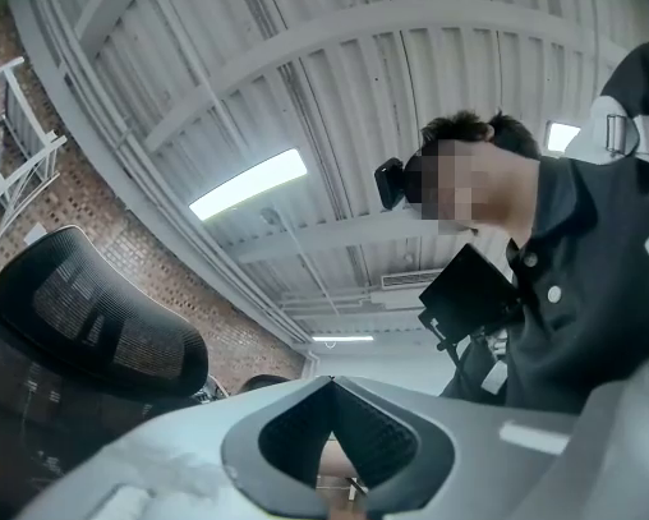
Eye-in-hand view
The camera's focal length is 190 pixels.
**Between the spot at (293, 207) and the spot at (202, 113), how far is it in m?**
1.33

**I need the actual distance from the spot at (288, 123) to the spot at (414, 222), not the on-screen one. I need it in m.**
1.49

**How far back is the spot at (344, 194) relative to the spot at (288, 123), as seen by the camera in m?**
0.45

